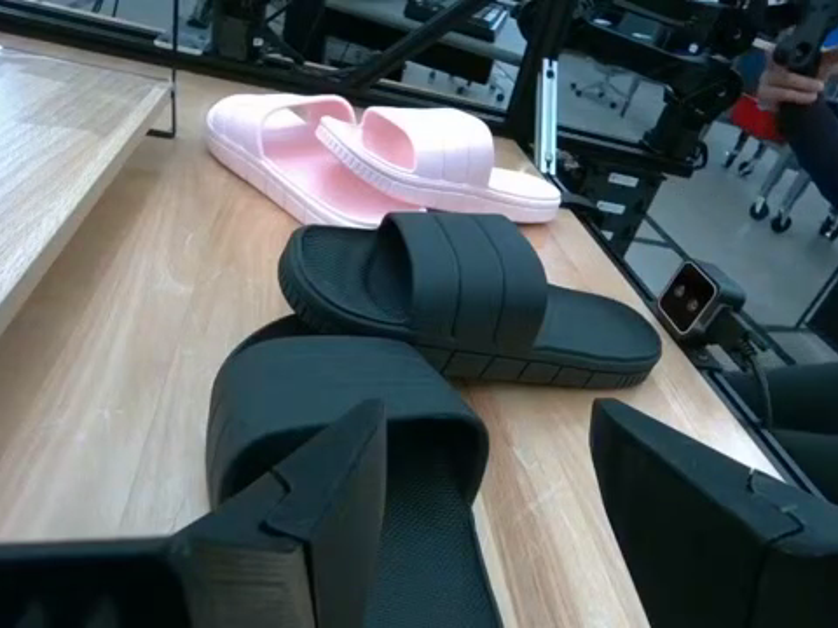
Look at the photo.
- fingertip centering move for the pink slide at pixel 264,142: 14cm left, 4cm up
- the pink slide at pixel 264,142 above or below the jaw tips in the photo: above
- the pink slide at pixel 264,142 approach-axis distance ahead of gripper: 36cm
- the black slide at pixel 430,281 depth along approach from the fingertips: 15cm
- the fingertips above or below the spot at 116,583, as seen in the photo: above
